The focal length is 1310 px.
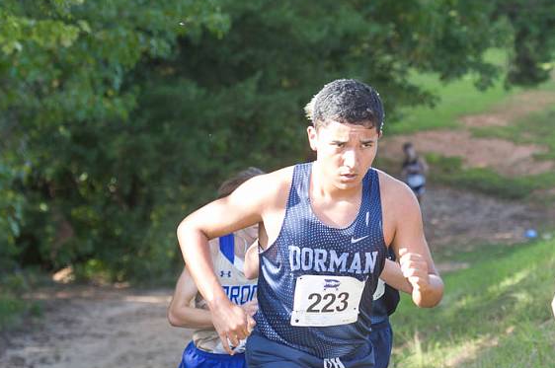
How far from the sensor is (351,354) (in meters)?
5.04

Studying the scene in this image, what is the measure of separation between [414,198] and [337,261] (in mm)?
449

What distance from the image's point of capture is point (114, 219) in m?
20.4

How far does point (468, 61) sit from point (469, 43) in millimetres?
544

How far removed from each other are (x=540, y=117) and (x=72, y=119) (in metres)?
18.9

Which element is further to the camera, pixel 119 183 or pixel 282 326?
pixel 119 183

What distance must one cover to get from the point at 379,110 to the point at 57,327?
12.7 meters

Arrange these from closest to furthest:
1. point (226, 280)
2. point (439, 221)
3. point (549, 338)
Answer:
1. point (226, 280)
2. point (549, 338)
3. point (439, 221)

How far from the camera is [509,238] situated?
22.0m

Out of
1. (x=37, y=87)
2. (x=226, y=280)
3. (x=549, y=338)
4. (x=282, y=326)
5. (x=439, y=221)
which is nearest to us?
(x=282, y=326)

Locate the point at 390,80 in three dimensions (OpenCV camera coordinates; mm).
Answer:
(1932, -1767, 22410)

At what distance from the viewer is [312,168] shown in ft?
16.5

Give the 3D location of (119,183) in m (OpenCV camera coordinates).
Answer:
(-2.42, -0.01, 20.28)

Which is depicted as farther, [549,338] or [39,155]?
[39,155]

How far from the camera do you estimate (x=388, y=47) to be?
22.2 metres

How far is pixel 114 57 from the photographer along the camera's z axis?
1422 cm

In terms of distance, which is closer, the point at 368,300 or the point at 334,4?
the point at 368,300

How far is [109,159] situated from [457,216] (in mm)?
7974

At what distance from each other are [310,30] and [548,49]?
10.5m

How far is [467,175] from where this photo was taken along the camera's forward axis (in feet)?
96.0

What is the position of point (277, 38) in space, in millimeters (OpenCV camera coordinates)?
(-3, -2187, 19947)

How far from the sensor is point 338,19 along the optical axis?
1952cm

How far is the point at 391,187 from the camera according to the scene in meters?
5.00
